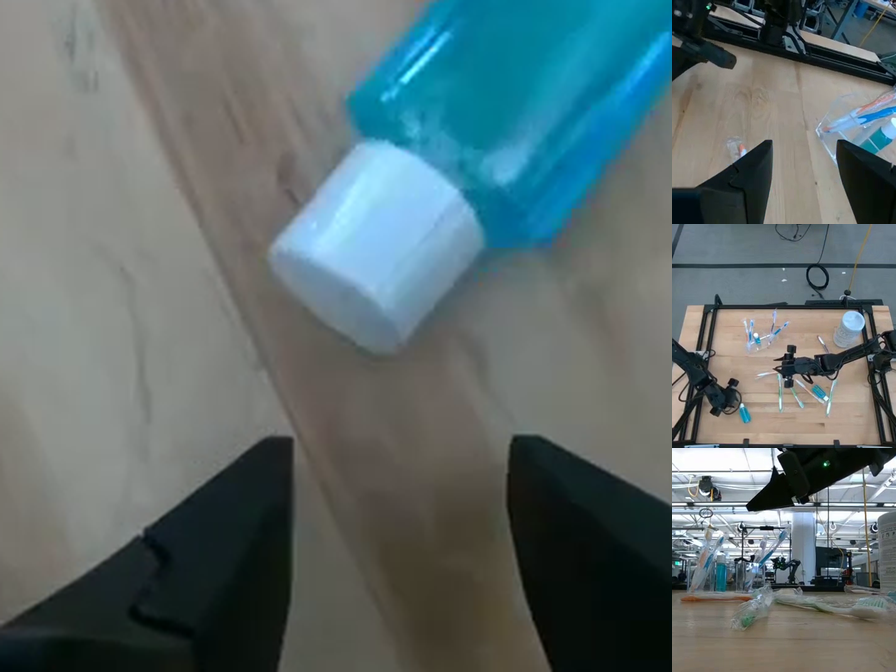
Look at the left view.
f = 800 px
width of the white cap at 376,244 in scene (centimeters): 2.5
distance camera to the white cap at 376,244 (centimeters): 9.9
